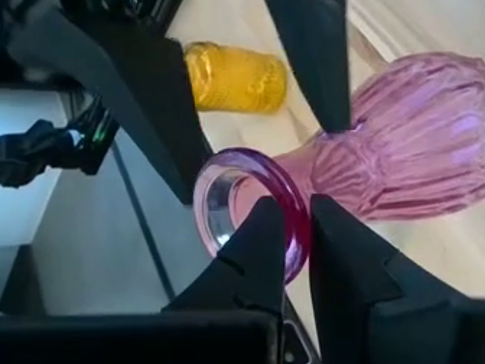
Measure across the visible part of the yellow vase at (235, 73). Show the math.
Real span ≈ 5.8 cm
Endpoints: (234, 110), (237, 48)
Span in the image = √((237 − 234)² + (110 − 48)²) = 62 px
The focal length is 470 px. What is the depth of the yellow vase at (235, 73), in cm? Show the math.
Depth = focal length × real span / span in the image = 470 × 5.8 / 62 = 44.0 cm
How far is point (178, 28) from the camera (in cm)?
62.5
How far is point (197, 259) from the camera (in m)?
2.060
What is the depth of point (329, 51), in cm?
12.1
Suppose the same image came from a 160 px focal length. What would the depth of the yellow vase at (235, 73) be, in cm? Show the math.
Depth = focal length × real span / span in the image = 160 × 5.8 / 62 = 15.0 cm
